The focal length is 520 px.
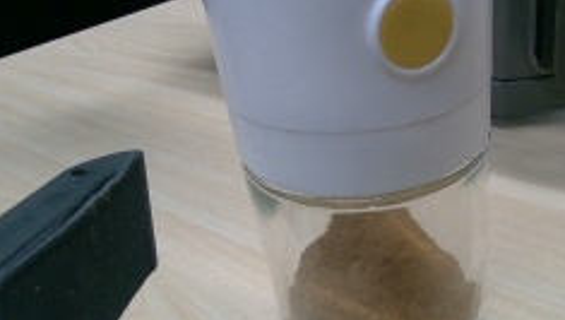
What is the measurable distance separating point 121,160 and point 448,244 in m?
0.07

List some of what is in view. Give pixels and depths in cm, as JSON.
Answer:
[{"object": "shaker", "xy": [361, 143], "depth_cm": 9.7}]

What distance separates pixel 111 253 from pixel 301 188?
0.125ft

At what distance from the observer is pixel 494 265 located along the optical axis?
19.1 centimetres

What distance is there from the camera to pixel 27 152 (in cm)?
34.1

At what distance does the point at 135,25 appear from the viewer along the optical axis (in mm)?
584

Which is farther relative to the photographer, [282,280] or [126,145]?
[126,145]

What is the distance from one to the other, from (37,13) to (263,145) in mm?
761

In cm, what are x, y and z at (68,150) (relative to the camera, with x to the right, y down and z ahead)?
(-12.8, -0.6, 33.7)

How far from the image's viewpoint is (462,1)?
8.7 cm

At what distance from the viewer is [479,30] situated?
94 mm

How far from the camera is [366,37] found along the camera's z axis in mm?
86

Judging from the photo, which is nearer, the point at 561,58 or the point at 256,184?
the point at 256,184

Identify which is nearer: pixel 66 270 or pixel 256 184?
pixel 66 270

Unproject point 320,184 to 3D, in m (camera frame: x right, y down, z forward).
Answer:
(0.008, 0.005, 0.104)

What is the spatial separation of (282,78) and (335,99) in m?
0.01

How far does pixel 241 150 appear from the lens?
11.6 cm

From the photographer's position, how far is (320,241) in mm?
114
